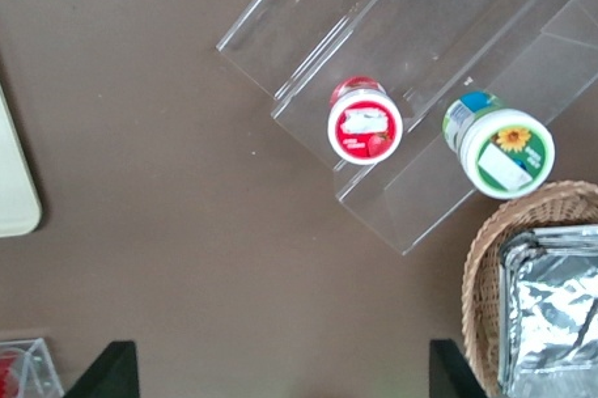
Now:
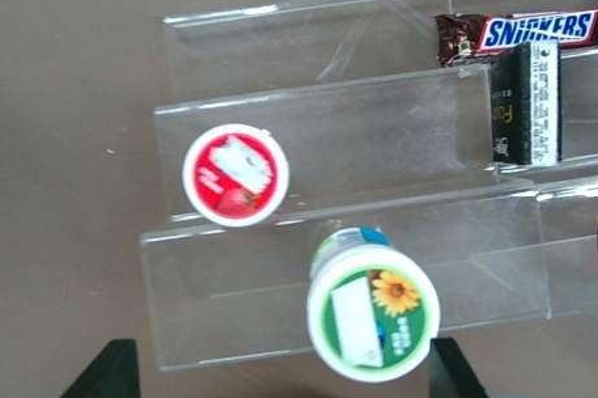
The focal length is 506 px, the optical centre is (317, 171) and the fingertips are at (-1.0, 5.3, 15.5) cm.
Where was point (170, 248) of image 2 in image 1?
[357, 192]
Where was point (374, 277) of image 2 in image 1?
[495, 139]
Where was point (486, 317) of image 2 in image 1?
[579, 87]
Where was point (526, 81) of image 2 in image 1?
out of view
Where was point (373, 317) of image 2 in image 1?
[510, 159]
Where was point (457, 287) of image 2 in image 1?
[547, 84]
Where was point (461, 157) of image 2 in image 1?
out of view
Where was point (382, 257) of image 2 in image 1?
[493, 124]
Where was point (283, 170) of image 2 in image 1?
[389, 105]
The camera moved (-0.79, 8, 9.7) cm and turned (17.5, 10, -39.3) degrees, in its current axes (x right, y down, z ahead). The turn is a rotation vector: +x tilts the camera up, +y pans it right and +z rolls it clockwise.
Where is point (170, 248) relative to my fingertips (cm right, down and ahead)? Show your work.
Same point in image 1: (357, 192)
Lens distortion: small
With the camera's turn undone = (357, 192) rotated by (-17.5, -10, 39.3) degrees = (197, 334)
Disparity in y = 334 − 248 = 86 px
Pixels from centre = 334 − 171 = 163 px
Depth = (focal length × move down − pixels from centre × move ahead) ÷ disparity = (506 × 8 − 163 × 9.7) ÷ 86 = (4048 − 1581.1) ÷ 86 = 2466.9 ÷ 86 = 28.7 cm
Right of the camera = (x − centre x) × depth ÷ focal length = (170 − 317) × 28.7 ÷ 506 = -8.3 cm
Down from the camera = (y − centre y) × depth ÷ focal length = (248 − 171) × 28.7 ÷ 506 = 4.4 cm
From the fingertips = (right, down, depth) − fingertips = (-8.3, 4.4, 28.7) − (-1.0, 5.3, 15.5) = (-7.3, -0.9, 13.2) cm
Between the fingers? no
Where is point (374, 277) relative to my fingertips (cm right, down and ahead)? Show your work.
Same point in image 1: (495, 139)
Lens distortion: small
With the camera's turn undone = (495, 139) rotated by (-17.5, -10, 39.3) degrees = (342, 377)
Disparity in y = 377 − 277 = 100 px
Pixels from centre = 377 − 171 = 206 px
Depth = (focal length × move down − pixels from centre × move ahead) ÷ disparity = (506 × 8 − 206 × 9.7) ÷ 100 = (4048 − 1998.2) ÷ 100 = 2049.8 ÷ 100 = 20.5 cm
Right of the camera = (x − centre x) × depth ÷ focal length = (374 − 317) × 20.5 ÷ 506 = 2.3 cm
Down from the camera = (y − centre y) × depth ÷ focal length = (277 − 171) × 20.5 ÷ 506 = 4.3 cm
From the fingertips = (right, down, depth) − fingertips = (2.3, 4.3, 20.5) − (-1.0, 5.3, 15.5) = (3.3, -1.0, 5.0) cm
Between the fingers? no
